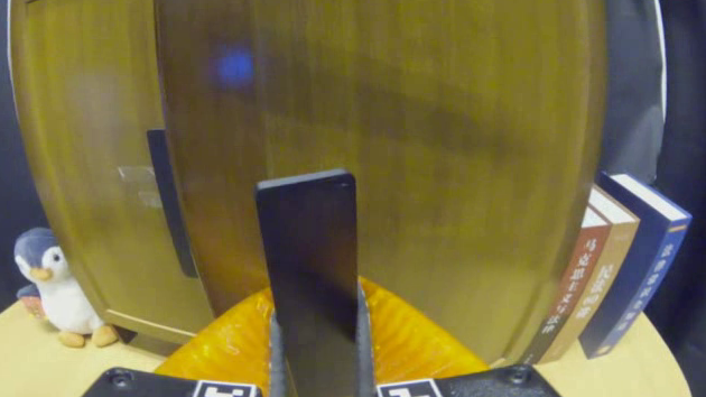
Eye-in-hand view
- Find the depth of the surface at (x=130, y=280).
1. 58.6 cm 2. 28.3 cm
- 2. 28.3 cm
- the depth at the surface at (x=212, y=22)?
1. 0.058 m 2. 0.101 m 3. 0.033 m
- 2. 0.101 m
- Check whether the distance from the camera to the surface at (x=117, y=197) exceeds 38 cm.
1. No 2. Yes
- 1. No
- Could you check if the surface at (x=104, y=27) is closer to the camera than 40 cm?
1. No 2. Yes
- 2. Yes
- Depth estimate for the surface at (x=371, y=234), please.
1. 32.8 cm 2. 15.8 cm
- 2. 15.8 cm
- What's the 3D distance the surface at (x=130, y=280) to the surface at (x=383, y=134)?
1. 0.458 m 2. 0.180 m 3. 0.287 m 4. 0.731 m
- 3. 0.287 m
